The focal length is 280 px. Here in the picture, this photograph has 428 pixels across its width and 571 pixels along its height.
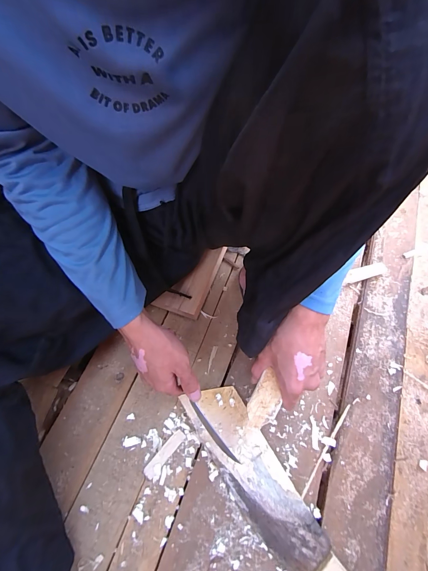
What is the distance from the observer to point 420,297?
568 mm

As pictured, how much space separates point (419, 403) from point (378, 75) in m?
0.544

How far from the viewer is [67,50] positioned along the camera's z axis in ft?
0.611

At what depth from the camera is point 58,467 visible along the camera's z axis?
0.444 m

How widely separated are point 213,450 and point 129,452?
0.454 ft

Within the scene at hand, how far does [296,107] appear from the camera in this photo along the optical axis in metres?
0.141

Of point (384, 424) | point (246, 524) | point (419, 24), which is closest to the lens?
point (419, 24)

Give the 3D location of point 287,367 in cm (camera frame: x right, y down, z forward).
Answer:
(9.5, 10.5, 35.6)

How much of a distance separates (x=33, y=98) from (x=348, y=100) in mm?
220

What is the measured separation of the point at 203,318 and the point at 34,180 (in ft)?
1.151

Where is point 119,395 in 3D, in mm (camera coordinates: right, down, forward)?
(-167, 195, 489)

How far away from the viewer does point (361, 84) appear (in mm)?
124

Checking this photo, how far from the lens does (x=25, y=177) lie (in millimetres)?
293

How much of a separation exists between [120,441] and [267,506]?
245 mm

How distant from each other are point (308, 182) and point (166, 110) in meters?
0.127

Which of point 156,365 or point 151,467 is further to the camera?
point 151,467

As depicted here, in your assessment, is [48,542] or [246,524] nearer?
[48,542]

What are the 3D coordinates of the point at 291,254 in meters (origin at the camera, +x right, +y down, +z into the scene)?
(0.072, -0.028, 0.257)

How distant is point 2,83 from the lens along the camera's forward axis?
198 millimetres

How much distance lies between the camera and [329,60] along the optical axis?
0.125 meters

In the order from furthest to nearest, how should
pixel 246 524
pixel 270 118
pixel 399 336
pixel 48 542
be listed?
1. pixel 399 336
2. pixel 246 524
3. pixel 48 542
4. pixel 270 118

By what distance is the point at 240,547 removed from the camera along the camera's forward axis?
15.60 inches

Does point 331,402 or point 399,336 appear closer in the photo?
point 331,402
